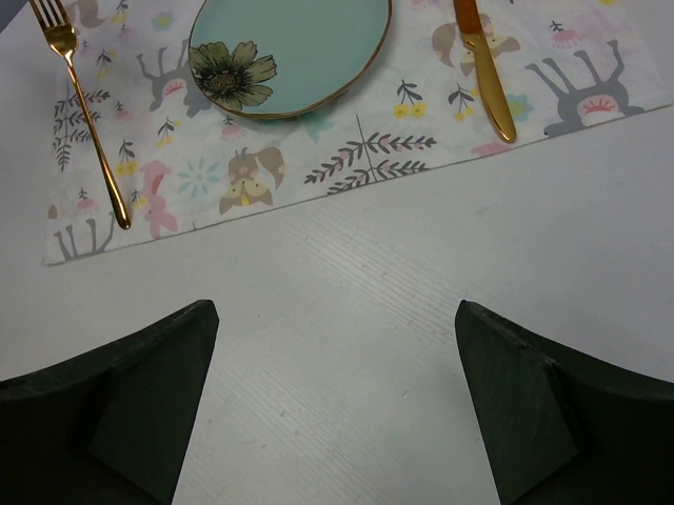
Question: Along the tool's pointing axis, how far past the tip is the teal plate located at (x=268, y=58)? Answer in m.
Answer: 0.32

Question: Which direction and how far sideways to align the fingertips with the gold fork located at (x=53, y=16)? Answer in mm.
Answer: 273 left

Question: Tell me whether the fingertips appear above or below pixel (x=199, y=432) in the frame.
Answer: Above.

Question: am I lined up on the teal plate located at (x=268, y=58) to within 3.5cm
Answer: No.

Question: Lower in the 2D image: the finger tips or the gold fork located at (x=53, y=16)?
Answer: The finger tips.

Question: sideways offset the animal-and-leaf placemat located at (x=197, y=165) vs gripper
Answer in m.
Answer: 0.13 left

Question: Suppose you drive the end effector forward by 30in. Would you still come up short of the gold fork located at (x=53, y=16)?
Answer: No.

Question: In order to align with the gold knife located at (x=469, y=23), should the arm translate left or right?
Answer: right

